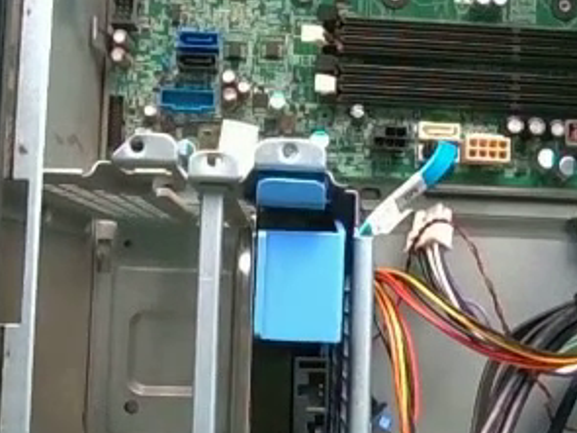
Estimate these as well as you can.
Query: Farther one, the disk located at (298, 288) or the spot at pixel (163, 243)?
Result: The spot at pixel (163, 243) sits farther back.
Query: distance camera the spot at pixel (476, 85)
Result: About 32.5 centimeters from the camera.
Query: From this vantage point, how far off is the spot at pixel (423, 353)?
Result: Somewhere near 33.5 centimeters.
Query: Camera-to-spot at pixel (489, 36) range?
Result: 32.7 centimeters from the camera.
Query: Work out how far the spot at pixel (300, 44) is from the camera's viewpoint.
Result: 33.2 centimeters.
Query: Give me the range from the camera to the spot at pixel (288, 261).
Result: Maybe 18.4 centimeters.
